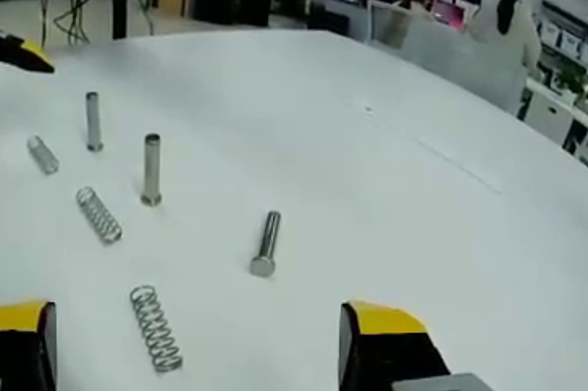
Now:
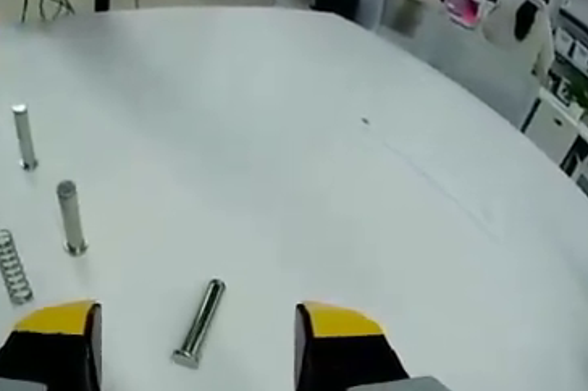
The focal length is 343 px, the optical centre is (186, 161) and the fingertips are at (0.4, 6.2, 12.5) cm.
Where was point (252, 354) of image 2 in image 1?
[310, 287]
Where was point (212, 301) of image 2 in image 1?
[274, 225]
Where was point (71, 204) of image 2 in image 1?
[155, 154]
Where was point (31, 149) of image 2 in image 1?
[98, 132]
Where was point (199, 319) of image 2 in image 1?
[267, 236]
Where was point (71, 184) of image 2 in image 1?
[156, 135]
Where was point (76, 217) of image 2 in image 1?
[157, 165]
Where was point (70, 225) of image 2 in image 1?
[150, 175]
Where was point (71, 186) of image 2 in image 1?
[156, 136]
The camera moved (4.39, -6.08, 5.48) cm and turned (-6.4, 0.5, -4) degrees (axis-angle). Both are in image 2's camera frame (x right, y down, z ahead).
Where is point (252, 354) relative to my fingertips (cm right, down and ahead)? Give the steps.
Match in image 1: (310, 287)
Lens distortion: too large to triangulate
Estimated depth: about 17.8 cm
Right of the camera: about 3.9 cm
Down from the camera: about 11.5 cm
Offset = (right, down, depth) - fingertips = (3.9, 11.5, 17.8) - (0.4, 6.2, 12.5) = (3.5, 5.3, 5.3) cm
Between the fingers? no
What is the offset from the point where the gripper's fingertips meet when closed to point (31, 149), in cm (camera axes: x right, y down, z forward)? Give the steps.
Match in image 1: (98, 132)
Lens distortion: too large to triangulate
Estimated depth: about 26.0 cm
Right of the camera: about -12.6 cm
Down from the camera: about -0.9 cm
Offset = (right, down, depth) - fingertips = (-12.6, -0.9, 26.0) - (0.4, 6.2, 12.5) = (-13.0, -7.1, 13.5) cm
Between the fingers? no
